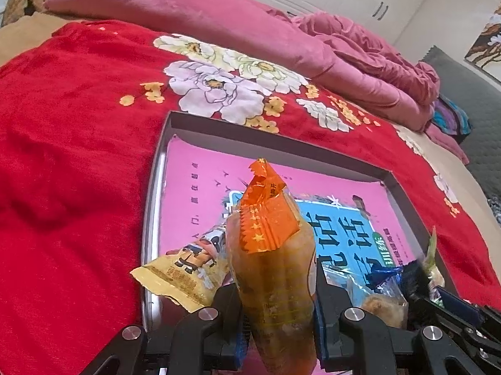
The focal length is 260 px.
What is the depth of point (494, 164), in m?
1.166
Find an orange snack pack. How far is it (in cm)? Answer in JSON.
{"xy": [269, 241], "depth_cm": 7.3}
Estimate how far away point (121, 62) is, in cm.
26.4
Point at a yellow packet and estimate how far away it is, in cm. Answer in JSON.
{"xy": [191, 275], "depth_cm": 11.0}
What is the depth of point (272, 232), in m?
0.076
